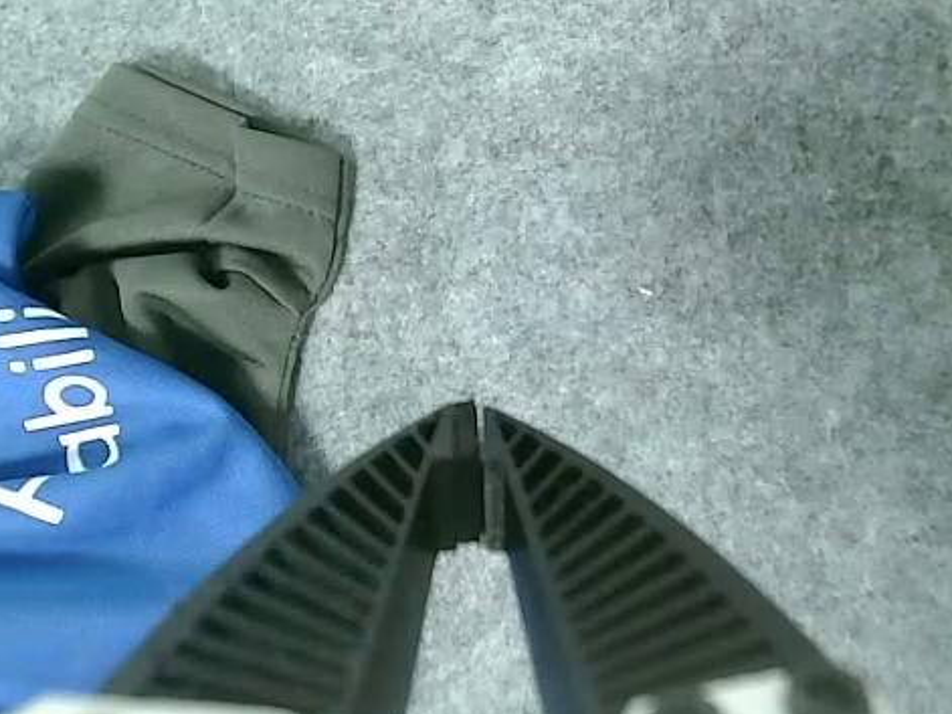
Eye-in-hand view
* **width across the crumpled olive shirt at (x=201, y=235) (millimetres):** 83
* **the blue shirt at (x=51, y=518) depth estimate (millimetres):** 202
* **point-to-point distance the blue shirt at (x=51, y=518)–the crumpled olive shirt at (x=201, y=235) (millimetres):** 71
